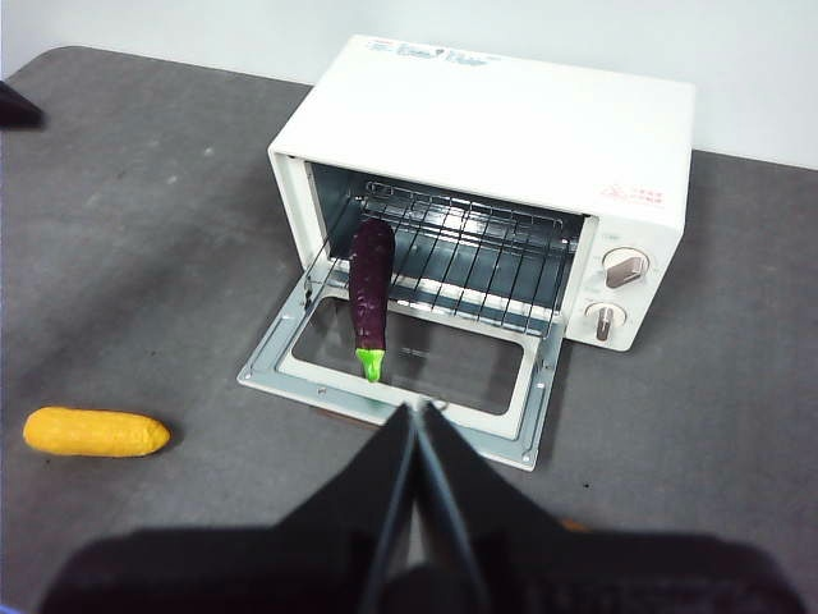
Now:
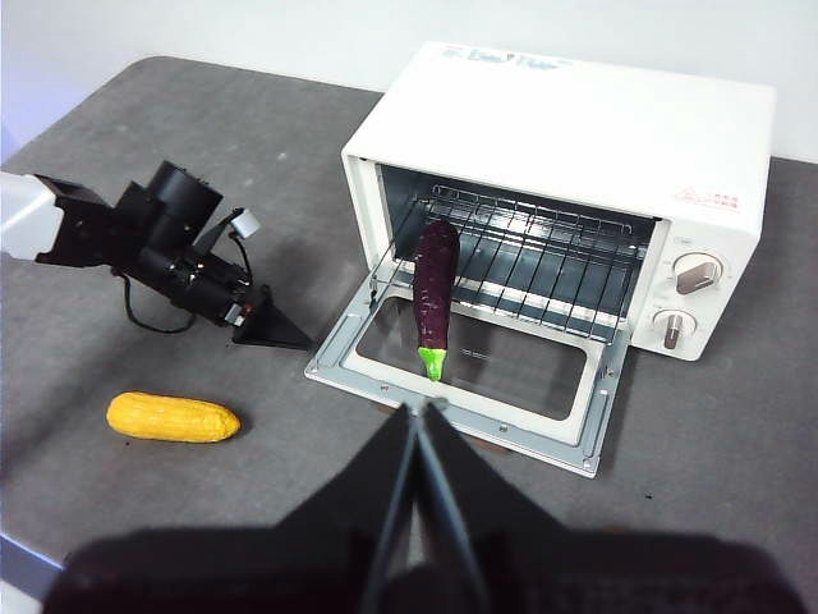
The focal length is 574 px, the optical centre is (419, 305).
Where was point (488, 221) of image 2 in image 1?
[424, 218]
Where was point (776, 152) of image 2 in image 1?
[697, 146]
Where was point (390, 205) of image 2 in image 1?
[323, 202]
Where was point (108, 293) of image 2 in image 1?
[22, 302]
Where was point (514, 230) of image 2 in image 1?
[450, 226]
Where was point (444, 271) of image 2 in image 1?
[380, 270]
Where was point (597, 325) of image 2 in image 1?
[533, 319]
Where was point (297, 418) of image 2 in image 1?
[231, 427]
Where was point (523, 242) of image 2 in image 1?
[459, 238]
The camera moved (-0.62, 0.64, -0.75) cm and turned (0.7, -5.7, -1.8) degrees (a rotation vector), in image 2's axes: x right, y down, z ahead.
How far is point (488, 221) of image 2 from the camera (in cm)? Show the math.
Same point in image 1: (424, 218)
Lens distortion: small
Corrected for the turn = (424, 218) rotated by (-0.7, 5.7, 1.8) degrees = (484, 226)
Disparity in y = 226 − 221 = 5 px, too small to triangulate
Depth by eye ≈ 69.4 cm
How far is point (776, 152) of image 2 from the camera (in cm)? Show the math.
Same point in image 1: (697, 146)
Lens distortion: small
Corrected for the turn = (697, 146) rotated by (-0.7, 5.7, 1.8) degrees = (775, 155)
Disparity in y = 155 − 152 = 3 px, too small to triangulate
Depth by eye ≈ 77.1 cm
